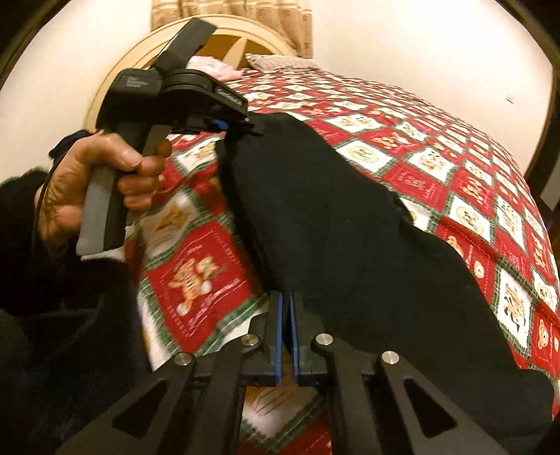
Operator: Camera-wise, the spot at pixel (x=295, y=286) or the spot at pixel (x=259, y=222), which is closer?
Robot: the spot at pixel (x=295, y=286)
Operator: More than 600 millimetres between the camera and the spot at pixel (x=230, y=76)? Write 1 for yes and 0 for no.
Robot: 1
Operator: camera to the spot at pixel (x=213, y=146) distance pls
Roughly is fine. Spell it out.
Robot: three hundred twelve millimetres
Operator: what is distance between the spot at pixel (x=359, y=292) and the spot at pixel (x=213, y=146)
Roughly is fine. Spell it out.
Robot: three hundred six millimetres
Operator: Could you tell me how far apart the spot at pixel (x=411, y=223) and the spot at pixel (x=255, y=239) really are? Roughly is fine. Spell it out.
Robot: one hundred forty millimetres
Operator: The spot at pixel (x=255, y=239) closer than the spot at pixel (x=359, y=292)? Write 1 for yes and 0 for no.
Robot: 0
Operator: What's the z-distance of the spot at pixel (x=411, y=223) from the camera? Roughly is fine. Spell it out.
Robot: one hundred seventy-two millimetres
